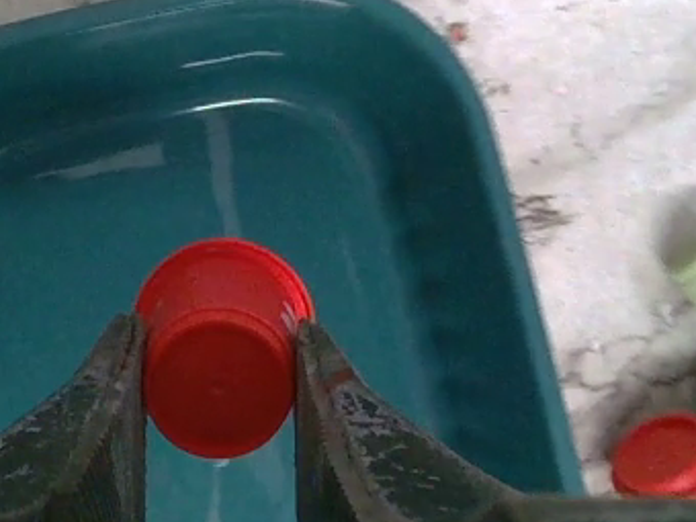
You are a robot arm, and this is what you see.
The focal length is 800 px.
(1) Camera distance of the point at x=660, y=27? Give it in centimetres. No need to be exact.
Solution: 28 cm
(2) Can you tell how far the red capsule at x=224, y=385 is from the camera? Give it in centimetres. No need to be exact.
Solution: 12 cm
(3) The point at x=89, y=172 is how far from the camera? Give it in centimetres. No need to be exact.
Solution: 23 cm
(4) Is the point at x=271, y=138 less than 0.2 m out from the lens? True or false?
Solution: false
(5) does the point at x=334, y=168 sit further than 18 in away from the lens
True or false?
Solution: false
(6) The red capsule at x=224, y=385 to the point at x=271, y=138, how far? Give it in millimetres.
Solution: 137 mm
